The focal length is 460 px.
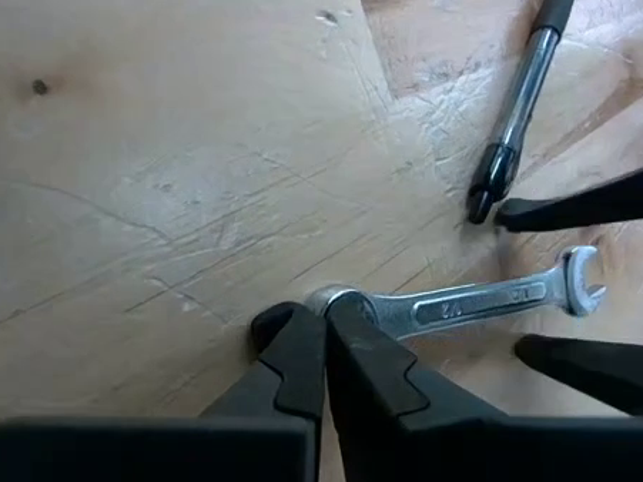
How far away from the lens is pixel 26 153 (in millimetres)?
64

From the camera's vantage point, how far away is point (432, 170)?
0.354 feet

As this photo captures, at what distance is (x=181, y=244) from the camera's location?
0.255ft

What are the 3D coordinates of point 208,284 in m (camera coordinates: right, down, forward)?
(-0.020, 0.008, 0.081)

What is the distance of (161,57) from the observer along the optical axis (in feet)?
0.251

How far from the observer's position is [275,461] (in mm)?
35

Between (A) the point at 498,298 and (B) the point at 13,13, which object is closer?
(B) the point at 13,13

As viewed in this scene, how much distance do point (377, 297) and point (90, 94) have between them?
2.51 inches

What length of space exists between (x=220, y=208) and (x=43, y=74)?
0.113 ft

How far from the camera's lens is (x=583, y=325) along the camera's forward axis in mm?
153

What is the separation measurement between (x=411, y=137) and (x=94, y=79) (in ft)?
0.212

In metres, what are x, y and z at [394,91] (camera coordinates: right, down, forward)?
(0.016, -0.033, 0.103)

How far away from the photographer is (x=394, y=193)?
0.101 meters

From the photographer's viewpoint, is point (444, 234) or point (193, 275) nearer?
point (193, 275)

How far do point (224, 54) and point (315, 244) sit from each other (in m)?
0.039

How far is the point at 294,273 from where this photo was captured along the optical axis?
0.282ft

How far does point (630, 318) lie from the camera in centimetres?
17.7

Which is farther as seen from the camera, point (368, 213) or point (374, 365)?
point (368, 213)

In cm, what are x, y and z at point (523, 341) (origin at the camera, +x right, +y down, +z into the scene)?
(5.5, 2.8, 13.1)

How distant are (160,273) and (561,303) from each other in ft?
0.355

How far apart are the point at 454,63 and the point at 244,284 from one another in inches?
3.23
